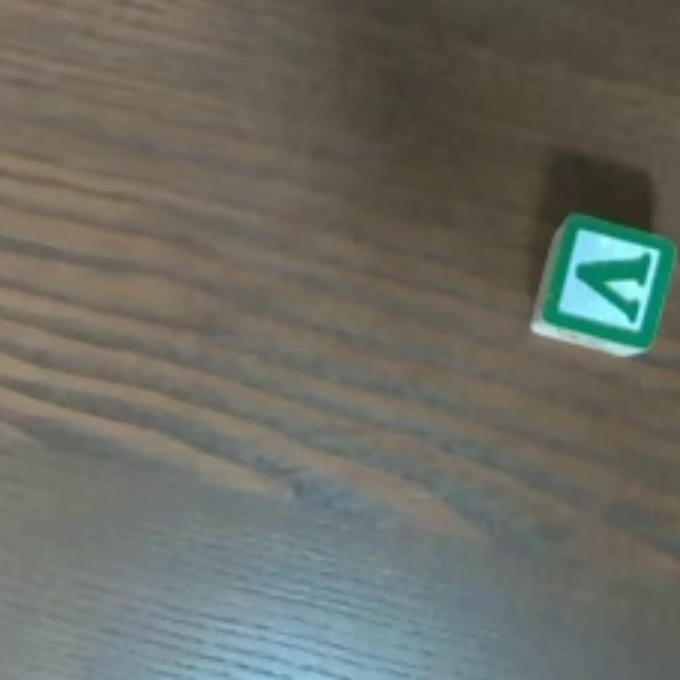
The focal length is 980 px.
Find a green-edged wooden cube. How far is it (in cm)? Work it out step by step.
Pixel: (612, 265)
Edges: (591, 345), (620, 225)
Size in pixels = √((620 − 591)² + (345 − 225)²) = 123 px
Actual size ≈ 3.2 cm
Distance = focal length × actual size ÷ size in pixels = 980 × 3.2 ÷ 123 = 25.5 cm
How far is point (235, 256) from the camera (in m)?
0.286
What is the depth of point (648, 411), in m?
0.287
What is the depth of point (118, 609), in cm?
28.3
